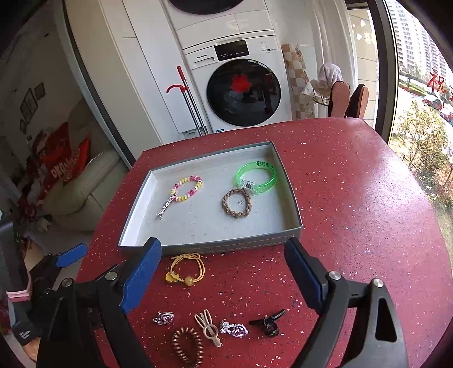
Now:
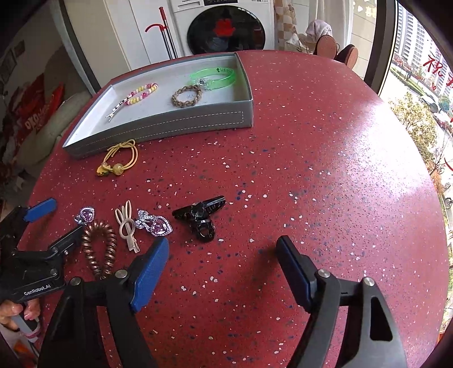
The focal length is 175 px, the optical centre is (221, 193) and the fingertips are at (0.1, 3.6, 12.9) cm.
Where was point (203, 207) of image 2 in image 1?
[272, 319]
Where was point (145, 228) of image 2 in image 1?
[228, 332]
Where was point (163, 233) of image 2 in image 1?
[242, 334]
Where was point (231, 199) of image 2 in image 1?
[288, 307]
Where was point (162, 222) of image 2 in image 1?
[240, 328]
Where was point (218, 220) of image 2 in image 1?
[280, 322]
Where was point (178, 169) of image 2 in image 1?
[245, 285]
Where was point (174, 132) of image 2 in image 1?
[236, 249]
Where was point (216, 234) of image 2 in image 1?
[279, 331]
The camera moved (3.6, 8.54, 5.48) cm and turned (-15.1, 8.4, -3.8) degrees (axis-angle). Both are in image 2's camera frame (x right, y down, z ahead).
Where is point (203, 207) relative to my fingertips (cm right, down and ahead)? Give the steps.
Same point in image 1: (272, 319)
Lens distortion: too large to triangulate
Depth by eye ≈ 12.7 cm
Right of the camera = (x − centre x) × depth / focal length = (203 − 221) × 12.7 / 175 = -1.3 cm
Down from the camera = (y − centre y) × depth / focal length = (207 − 193) × 12.7 / 175 = 1.0 cm
From the fingertips = (right, down, depth) − fingertips = (-1.3, 1.0, 12.7) − (0.1, 3.6, 12.9) = (-1.4, -2.6, -0.2) cm
Would closing now pinch that exact spot? no
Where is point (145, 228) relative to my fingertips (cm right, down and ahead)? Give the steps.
Same point in image 1: (228, 332)
Lens distortion: too large to triangulate
Depth by eye ≈ 13.4 cm
Right of the camera ≈ -6.3 cm
Down from the camera ≈ 2.9 cm
From the fingertips = (right, down, depth) − fingertips = (-6.3, 2.9, 13.4) − (0.1, 3.6, 12.9) = (-6.4, -0.7, 0.5) cm
Would closing now pinch that exact spot? no
